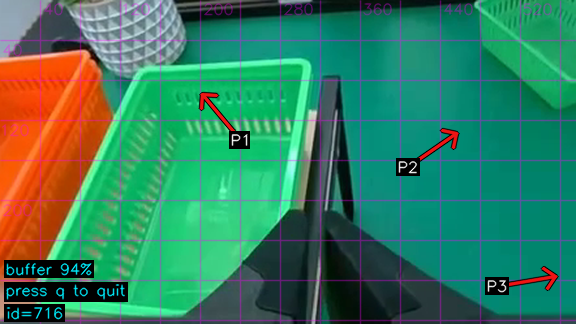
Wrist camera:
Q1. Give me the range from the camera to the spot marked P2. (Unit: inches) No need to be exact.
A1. 18 inches.

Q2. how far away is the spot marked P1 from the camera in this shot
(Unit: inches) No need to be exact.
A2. 11 inches.

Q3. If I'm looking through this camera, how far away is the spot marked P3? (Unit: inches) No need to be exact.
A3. 14 inches.

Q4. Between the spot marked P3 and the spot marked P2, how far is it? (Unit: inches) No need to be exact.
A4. 7 inches.

